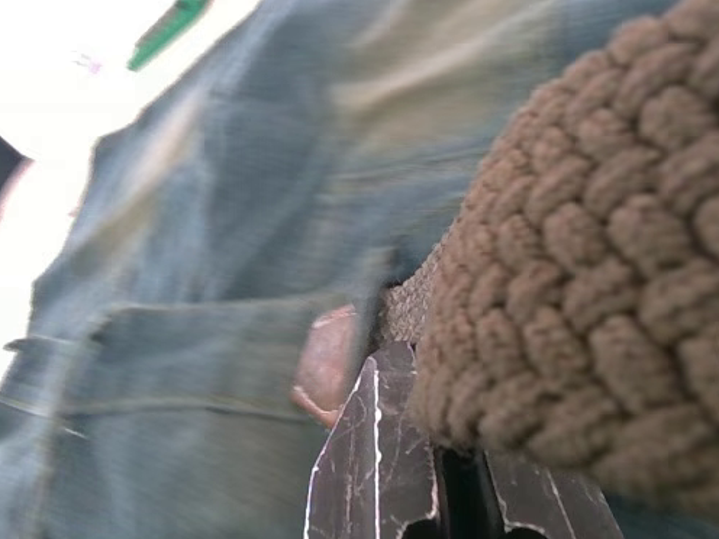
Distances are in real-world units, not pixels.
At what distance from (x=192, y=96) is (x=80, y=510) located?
13.12 inches

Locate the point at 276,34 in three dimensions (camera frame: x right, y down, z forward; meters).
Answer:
(-0.044, -0.125, 0.311)

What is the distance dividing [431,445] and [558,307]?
23 mm

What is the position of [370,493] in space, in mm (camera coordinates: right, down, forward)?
(1, 24, 60)

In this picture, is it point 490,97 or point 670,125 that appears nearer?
point 670,125

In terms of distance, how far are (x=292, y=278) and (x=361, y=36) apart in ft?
0.437

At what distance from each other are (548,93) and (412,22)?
0.213 metres

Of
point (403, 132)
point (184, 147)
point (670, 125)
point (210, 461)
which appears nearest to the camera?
point (670, 125)

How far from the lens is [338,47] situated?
0.284m

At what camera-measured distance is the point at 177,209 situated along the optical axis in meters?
0.326

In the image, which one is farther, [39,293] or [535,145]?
[39,293]

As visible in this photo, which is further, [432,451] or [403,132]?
[403,132]

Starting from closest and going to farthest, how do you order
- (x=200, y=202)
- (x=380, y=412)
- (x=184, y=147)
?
(x=380, y=412)
(x=200, y=202)
(x=184, y=147)

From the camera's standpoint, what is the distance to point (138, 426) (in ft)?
0.638

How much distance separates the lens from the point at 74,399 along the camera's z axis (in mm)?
222

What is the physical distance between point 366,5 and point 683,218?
277 millimetres

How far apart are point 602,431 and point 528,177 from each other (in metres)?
0.028

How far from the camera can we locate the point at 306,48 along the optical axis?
0.295m

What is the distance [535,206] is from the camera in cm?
6.0

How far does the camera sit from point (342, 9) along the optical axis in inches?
11.79

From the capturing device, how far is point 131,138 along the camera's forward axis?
0.507 meters

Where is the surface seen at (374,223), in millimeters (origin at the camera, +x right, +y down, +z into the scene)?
(6, -16, 200)

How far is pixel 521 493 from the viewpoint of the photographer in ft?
0.201
